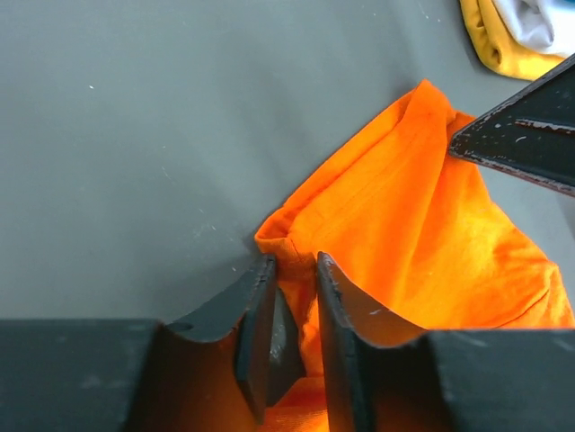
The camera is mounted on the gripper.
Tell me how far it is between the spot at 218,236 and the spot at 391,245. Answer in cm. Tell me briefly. The real-world distance between the spot at 218,236 and the spot at 391,245 is approximately 8.7 cm.
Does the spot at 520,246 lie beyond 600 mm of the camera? Nope.
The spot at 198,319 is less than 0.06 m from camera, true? Nope.
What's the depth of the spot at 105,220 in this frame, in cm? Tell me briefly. The distance from the camera to the spot at 105,220 is 12.4 cm.
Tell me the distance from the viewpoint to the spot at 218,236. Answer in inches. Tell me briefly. The distance between the lens and the spot at 218,236 is 5.6 in.
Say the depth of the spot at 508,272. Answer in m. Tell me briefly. Measured from the camera, the spot at 508,272 is 0.220 m away.
